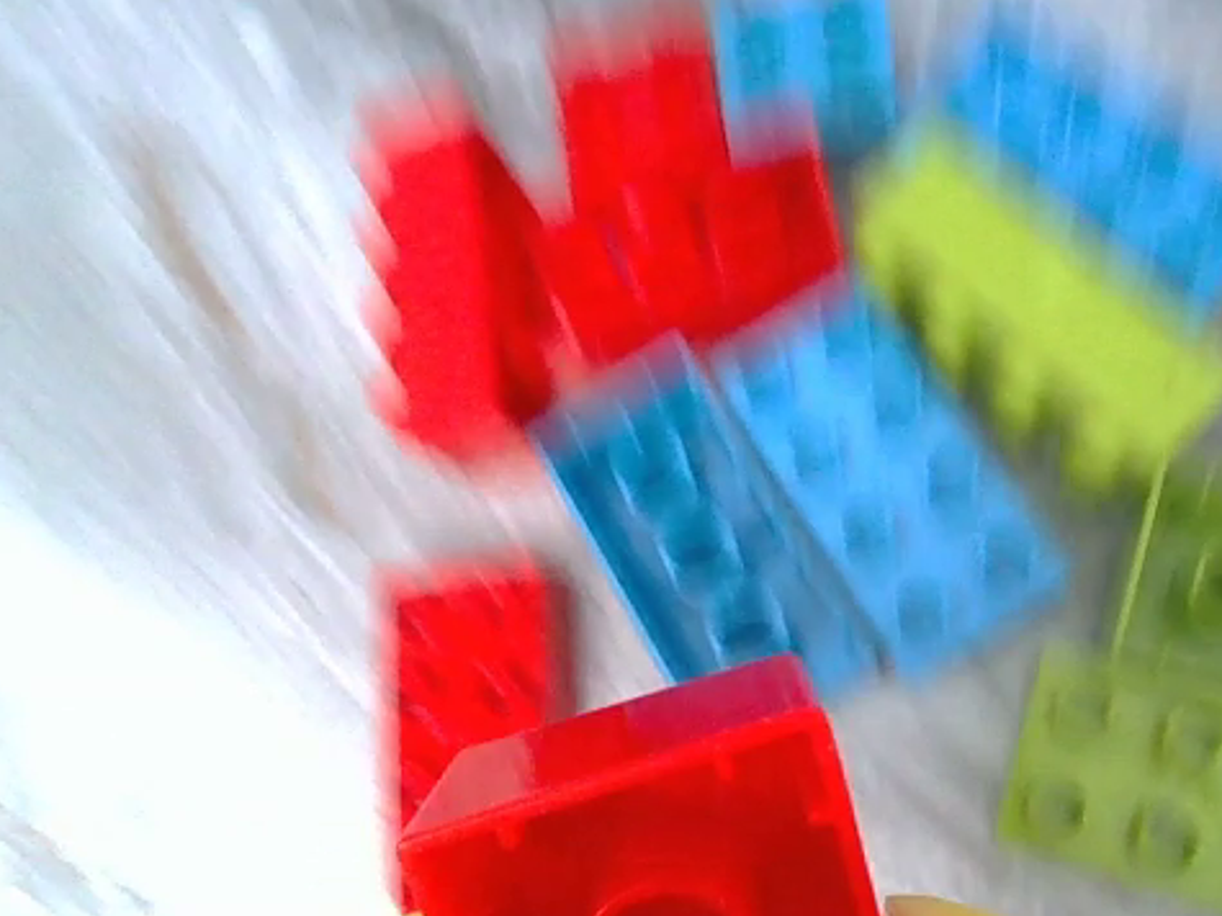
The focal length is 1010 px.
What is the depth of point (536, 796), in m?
0.069
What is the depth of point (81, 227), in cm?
24.0
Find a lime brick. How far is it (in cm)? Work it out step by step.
Location: (1030, 317)
Opposite edges: (863, 187), (1182, 443)
Span in pixels = √((1182 − 863)² + (443 − 187)²) = 409 px
Actual span ≈ 6.4 cm
Depth = focal length × actual span / span in pixels = 1010 × 6.4 / 409 = 15.8 cm
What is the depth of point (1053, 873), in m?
0.169
